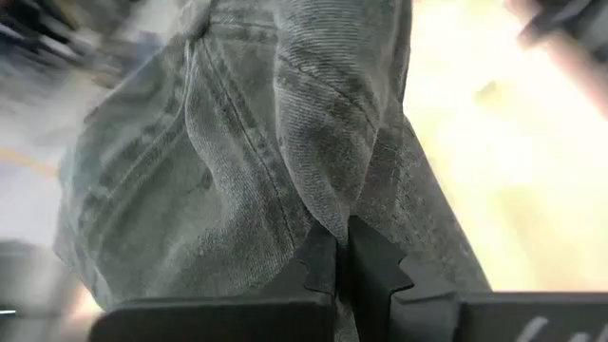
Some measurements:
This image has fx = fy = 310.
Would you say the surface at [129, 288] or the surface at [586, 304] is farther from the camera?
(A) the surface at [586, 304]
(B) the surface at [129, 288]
B

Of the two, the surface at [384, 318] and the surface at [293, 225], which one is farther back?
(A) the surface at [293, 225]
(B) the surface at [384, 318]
A

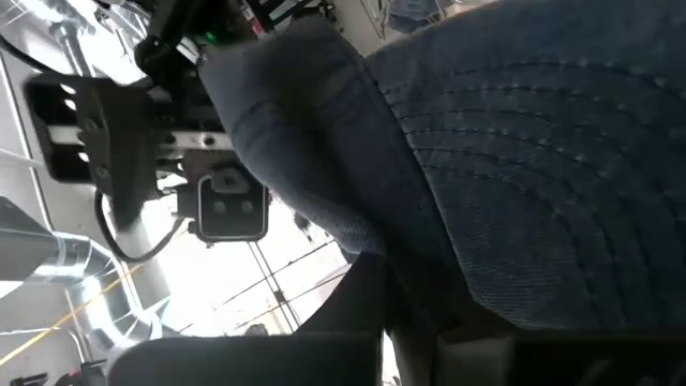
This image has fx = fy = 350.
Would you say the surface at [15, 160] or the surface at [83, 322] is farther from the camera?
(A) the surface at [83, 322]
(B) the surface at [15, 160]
B

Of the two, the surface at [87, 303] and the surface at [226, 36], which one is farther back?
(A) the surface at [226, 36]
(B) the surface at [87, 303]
B

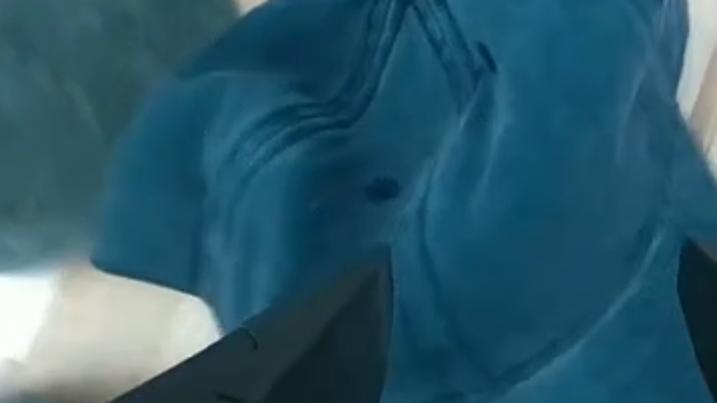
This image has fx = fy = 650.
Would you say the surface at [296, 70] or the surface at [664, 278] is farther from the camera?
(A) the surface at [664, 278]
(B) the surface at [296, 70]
B

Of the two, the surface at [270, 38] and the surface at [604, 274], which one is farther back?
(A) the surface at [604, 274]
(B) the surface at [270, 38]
B

